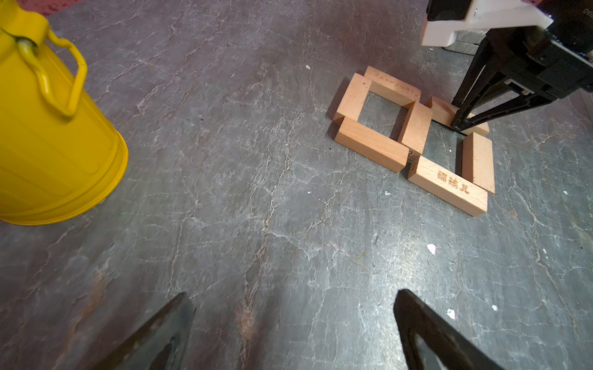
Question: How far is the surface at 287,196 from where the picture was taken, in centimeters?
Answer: ~19.1 cm

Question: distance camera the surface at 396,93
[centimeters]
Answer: ~26.7 cm

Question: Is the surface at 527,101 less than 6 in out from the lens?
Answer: nope

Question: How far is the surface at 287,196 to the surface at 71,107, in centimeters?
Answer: ~14.9 cm

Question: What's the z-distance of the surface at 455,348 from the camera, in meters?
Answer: ~0.062 m

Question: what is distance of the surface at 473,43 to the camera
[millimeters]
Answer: ~347 mm

